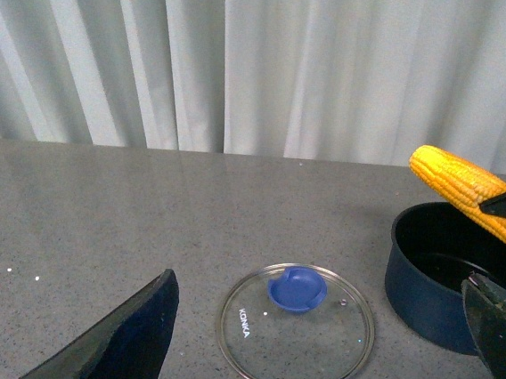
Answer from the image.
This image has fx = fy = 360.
Left or right: where is the corn relative to the jaws? Answer: The answer is right.
fingers to the lid at pixel x=306, y=350 how far
(Unit: centimeters) Answer: It's 28.2 cm.
How far forward along the tool axis does the corn sit relative to the gripper's fingertips, in centimeters? Answer: The corn is 23.9 cm ahead.
